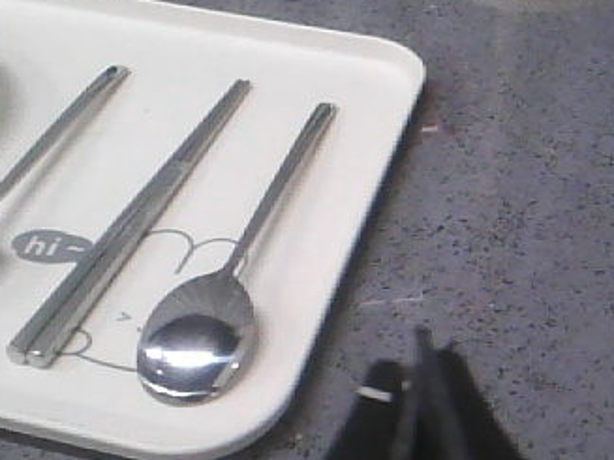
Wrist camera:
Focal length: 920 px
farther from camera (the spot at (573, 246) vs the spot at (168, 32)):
The spot at (168, 32).
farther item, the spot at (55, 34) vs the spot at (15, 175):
The spot at (55, 34).
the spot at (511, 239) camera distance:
37 centimeters.
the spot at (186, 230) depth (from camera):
38 centimeters.
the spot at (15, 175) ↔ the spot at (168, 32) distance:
15 centimeters.
